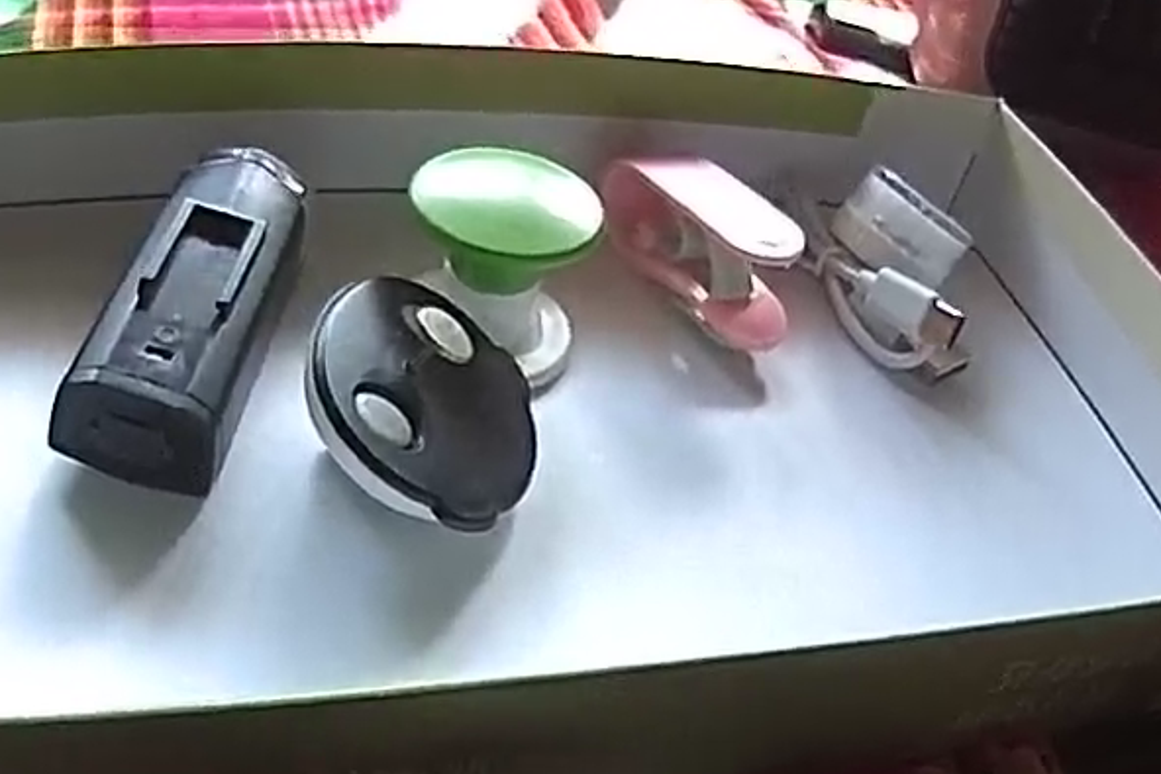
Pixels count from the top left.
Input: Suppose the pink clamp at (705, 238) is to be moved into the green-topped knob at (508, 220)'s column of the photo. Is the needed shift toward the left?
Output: Yes
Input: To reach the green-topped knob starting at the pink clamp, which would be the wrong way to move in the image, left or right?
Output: Right
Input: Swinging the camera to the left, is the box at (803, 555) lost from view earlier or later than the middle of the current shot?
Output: Earlier
